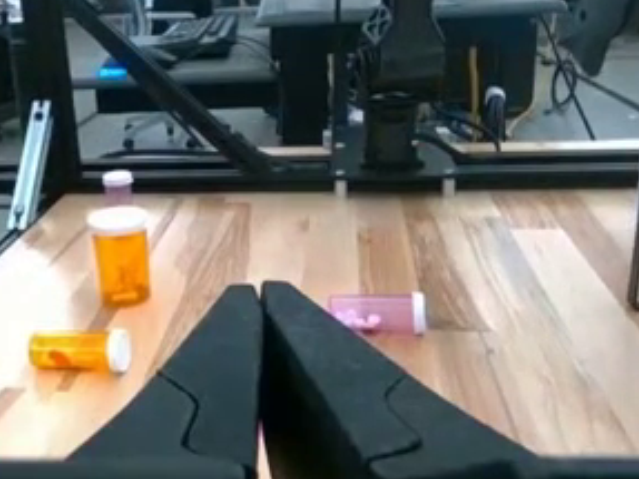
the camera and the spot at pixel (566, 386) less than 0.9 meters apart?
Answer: Yes
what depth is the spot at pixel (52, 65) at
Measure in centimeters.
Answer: About 75 centimeters from the camera.
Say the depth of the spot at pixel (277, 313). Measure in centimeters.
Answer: Close to 9 centimeters.
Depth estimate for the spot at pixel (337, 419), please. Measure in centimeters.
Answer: 7 centimeters or so.
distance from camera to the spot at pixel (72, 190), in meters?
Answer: Around 0.81 meters.
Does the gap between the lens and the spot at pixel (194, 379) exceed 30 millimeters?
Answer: Yes
